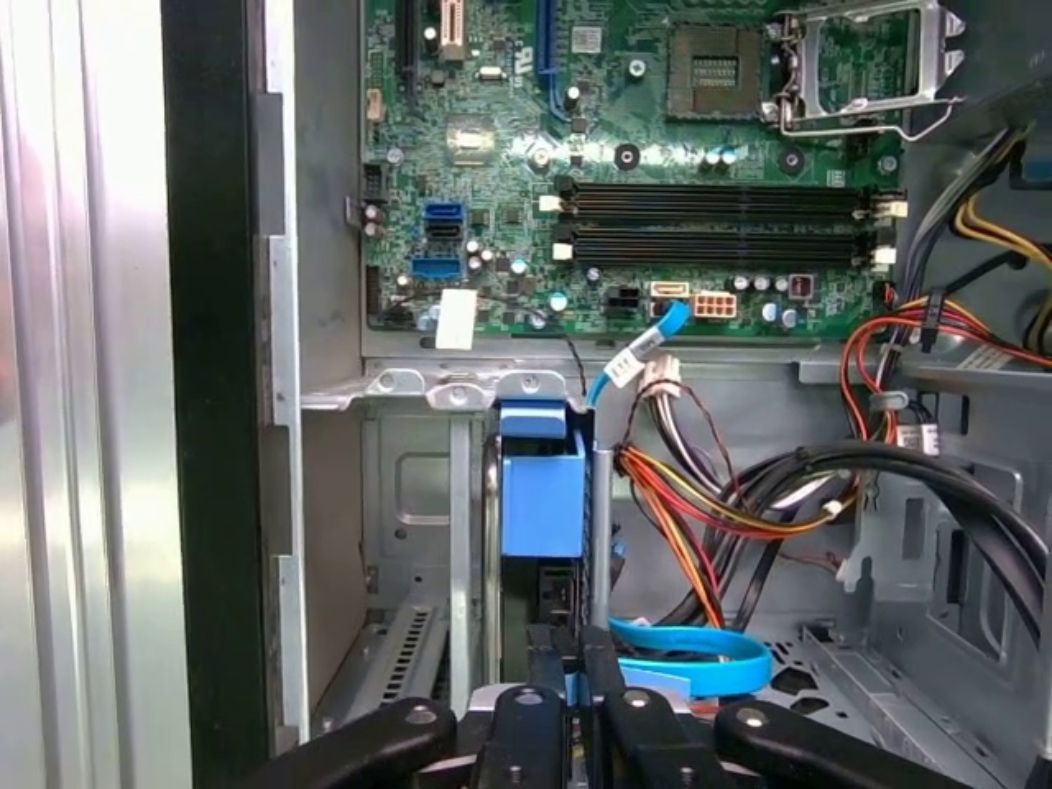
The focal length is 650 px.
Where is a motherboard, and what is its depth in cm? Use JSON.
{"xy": [579, 160], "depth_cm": 29.2}
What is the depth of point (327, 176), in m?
0.257
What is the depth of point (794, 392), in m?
0.315
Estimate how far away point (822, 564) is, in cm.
32.2
